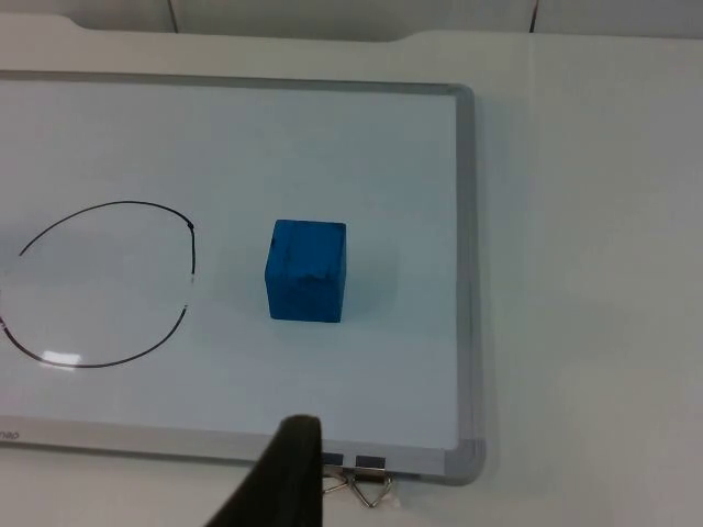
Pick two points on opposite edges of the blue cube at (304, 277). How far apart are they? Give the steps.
True size ≈ 6.7 cm
Opposite edges: (302, 319), (308, 221)
Size in pixels = √((308 - 302)² + (319 - 221)²) = 98 px
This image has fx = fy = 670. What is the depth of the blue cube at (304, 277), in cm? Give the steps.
Depth = focal length · true size / size in pixels = 670 · 6.7 / 98 = 45.8 cm
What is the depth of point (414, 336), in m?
0.446
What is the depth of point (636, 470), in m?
0.387
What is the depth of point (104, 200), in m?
0.543
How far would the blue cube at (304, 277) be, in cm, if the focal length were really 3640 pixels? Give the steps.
Depth = focal length · true size / size in pixels = 3640 · 6.7 / 98 = 248.9 cm
